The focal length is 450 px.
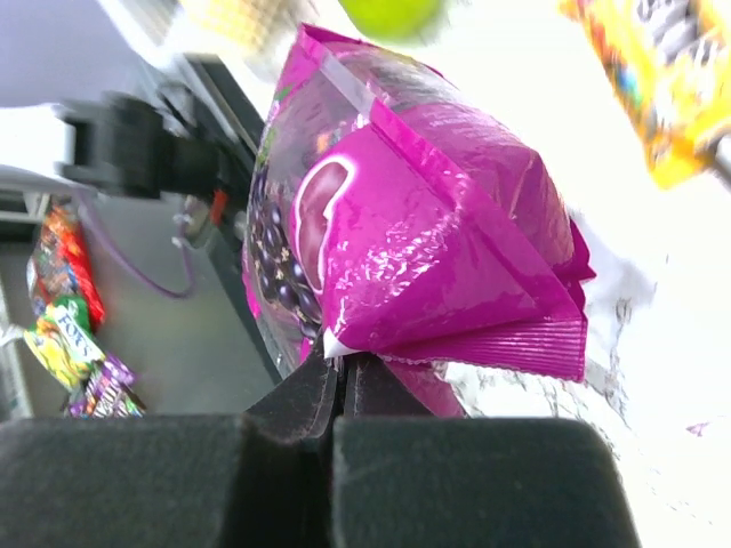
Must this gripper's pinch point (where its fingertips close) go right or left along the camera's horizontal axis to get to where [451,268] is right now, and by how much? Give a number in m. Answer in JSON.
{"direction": "right", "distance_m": 0.024}

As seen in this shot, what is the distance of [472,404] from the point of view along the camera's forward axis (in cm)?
31.2

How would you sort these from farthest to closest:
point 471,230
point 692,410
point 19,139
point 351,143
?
1. point 19,139
2. point 692,410
3. point 351,143
4. point 471,230

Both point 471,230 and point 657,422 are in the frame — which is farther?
point 657,422

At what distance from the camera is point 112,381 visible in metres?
0.660

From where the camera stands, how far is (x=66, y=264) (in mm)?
748

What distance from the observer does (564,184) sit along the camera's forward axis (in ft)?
0.888

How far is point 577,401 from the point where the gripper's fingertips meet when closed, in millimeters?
186

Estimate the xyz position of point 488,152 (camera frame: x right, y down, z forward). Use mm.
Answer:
(29, -30, 108)

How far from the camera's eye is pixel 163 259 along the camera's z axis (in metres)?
0.597

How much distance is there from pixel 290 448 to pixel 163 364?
0.624 m

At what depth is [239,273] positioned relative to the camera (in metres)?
0.481

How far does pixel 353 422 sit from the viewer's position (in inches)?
1.35

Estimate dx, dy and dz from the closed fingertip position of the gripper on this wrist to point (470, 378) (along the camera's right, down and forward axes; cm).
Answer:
(7.7, 5.2, 16.4)

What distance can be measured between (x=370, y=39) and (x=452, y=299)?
11.55 inches

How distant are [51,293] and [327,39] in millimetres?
798

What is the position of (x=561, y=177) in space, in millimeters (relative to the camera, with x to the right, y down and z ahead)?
(118, -60, 272)

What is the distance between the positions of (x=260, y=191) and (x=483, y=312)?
0.298 feet

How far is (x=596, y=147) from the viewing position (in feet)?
0.851

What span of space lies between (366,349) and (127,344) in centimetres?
67.7

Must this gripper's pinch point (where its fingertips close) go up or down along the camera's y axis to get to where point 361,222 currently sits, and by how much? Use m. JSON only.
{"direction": "up", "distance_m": 0.033}

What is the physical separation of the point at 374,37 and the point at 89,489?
34.6cm

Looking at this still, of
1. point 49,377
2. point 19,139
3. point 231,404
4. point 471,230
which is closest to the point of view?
point 471,230

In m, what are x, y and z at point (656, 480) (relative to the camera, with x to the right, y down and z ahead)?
(0.157, 0.111, 0.242)

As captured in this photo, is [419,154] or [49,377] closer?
[419,154]

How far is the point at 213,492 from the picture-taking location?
3.1cm

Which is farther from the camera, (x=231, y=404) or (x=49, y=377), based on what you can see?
(x=49, y=377)
